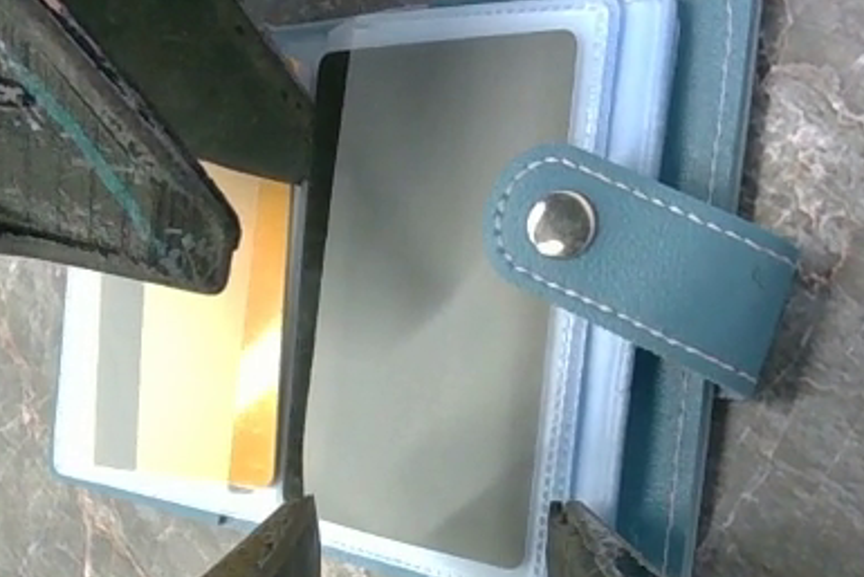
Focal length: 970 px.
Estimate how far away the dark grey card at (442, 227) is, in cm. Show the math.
True size ≈ 8.5 cm
Edges: (410, 543), (461, 41)
Size in pixels = √((461 − 410)² + (543 − 41)²) = 505 px
Depth = focal length × true size ÷ size in pixels = 970 × 8.5 ÷ 505 = 16.3 cm
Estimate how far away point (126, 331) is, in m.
0.208
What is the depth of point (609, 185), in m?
0.138
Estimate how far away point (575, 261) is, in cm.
14.0
